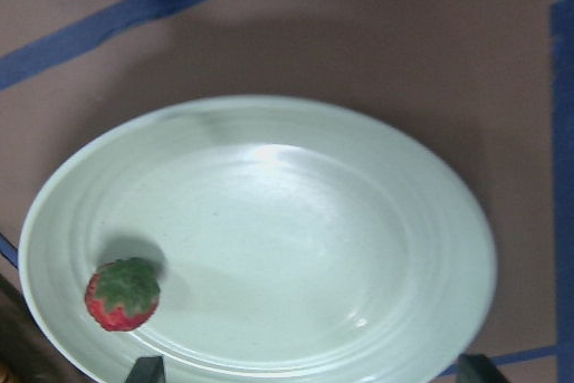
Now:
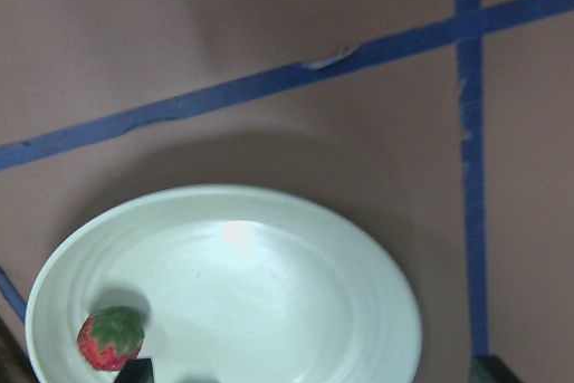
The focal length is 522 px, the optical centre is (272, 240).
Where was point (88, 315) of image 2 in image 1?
[95, 269]
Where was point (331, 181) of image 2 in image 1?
[372, 80]
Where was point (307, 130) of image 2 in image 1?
[336, 11]
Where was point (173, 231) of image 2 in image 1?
[178, 163]
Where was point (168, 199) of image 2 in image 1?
[161, 123]
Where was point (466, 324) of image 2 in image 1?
[547, 247]
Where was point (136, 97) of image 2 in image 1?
out of view
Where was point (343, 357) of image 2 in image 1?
[397, 296]
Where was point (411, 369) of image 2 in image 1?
[481, 306]
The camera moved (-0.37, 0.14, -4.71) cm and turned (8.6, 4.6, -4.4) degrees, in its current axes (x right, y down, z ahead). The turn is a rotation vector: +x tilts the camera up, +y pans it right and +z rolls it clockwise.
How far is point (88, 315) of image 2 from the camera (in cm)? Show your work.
Same point in image 1: (95, 269)
Lens distortion: small
Without the rotation = (95, 269) rotated by (-8.6, -4.6, 4.4) degrees = (38, 335)
Disparity in x = 38 - 88 = -50 px
Pixels from centre = 38 - 272 = -234 px
Depth = (focal length × move right - pixels from centre × move ahead) / disparity = (522 × (-0.37) - (-234) × (-4.71)) / (-50) = (-193.14 - 1102.14) / (-50) = -1295.28 / (-50) = 25.9 cm
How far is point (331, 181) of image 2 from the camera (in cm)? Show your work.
Same point in image 1: (372, 80)
Lens distortion: small
Without the rotation = (372, 80) rotated by (-8.6, -4.6, 4.4) degrees = (335, 170)
Disparity in y = 170 - 181 = -11 px
Pixels from centre = 170 - 240 = -70 px
Depth = (focal length × move down - pixels from centre × move ahead) / disparity = (522 × 0.14 - (-70) × (-4.71)) / (-11) = (73.08 - 329.7) / (-11) = -256.62 / (-11) = 23.3 cm
